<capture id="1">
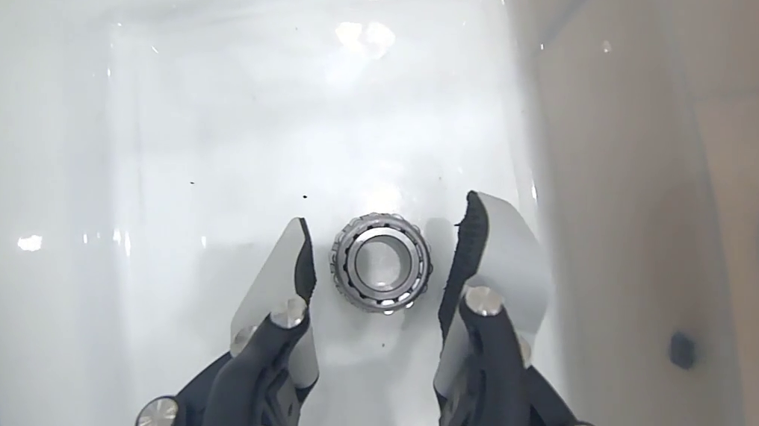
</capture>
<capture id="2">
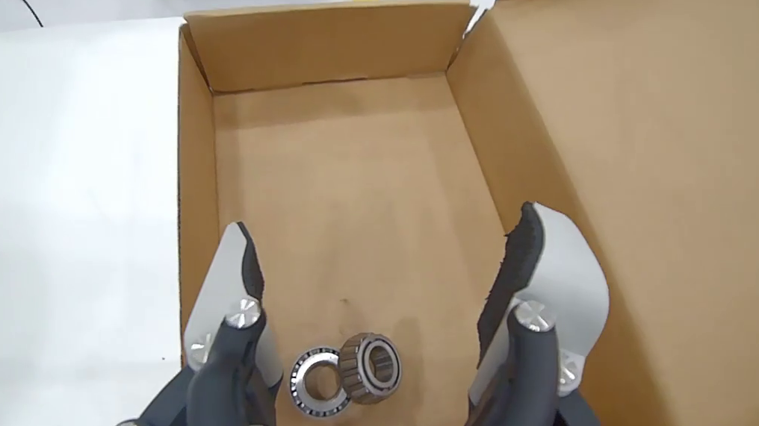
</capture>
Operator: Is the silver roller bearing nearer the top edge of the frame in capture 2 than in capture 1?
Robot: No
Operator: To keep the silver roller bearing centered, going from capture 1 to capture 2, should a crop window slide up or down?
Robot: Down
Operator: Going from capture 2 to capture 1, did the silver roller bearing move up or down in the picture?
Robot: Up
